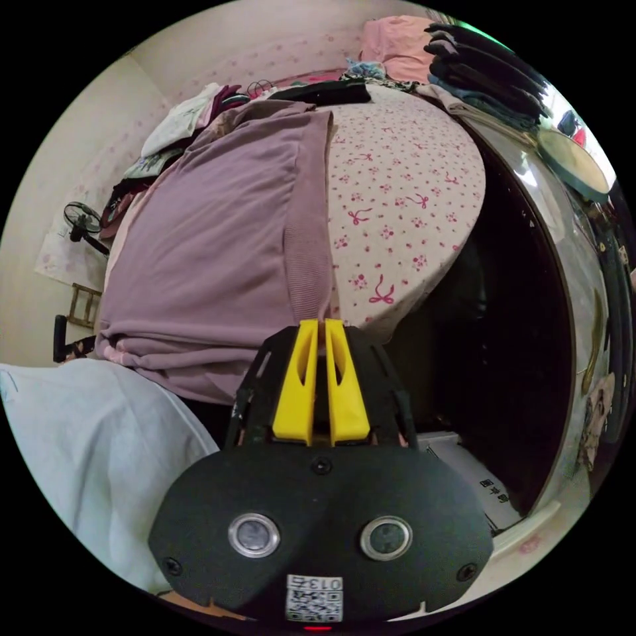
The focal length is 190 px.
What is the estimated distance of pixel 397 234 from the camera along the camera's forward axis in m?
0.181

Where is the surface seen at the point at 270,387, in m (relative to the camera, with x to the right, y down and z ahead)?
(-0.021, 0.027, 0.074)

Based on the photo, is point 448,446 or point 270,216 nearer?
point 270,216

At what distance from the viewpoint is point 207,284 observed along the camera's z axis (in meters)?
0.208

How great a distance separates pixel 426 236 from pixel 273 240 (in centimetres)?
17.4

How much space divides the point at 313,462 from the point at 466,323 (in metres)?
0.690

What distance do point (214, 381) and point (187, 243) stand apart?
22.1 centimetres

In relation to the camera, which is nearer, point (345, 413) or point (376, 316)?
point (345, 413)

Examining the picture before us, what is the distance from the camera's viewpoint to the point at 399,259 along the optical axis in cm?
17.6

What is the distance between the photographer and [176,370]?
191 millimetres

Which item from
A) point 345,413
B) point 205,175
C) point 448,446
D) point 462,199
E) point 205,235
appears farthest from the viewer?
point 448,446

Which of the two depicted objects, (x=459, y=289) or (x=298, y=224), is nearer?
(x=298, y=224)

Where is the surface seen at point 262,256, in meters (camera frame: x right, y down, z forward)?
(-0.065, -0.078, 0.196)

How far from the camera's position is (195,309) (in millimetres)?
203

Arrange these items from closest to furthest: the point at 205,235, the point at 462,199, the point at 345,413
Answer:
the point at 345,413, the point at 462,199, the point at 205,235

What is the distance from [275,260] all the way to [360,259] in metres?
0.092

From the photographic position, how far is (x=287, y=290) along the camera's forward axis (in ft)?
0.612

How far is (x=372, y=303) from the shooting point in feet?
0.572

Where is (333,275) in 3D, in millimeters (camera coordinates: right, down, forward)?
(14, -51, 187)

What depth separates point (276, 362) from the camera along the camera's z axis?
0.282 ft

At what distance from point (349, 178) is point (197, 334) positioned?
28.3cm

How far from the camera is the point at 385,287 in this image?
174 millimetres

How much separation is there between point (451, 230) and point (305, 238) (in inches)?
6.78
